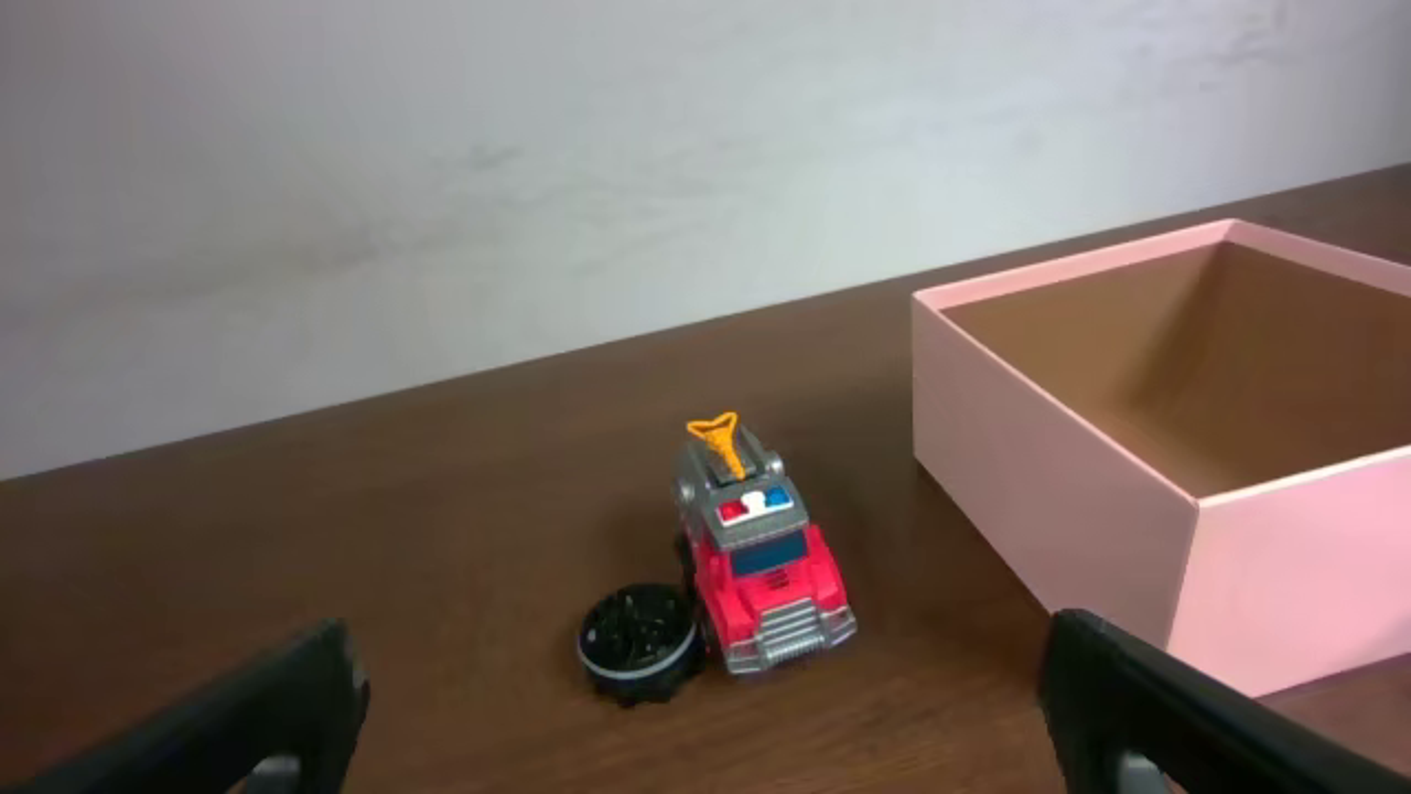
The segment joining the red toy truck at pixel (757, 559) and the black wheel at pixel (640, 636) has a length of 6.4 cm.
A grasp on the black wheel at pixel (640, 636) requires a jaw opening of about 5.3 cm.
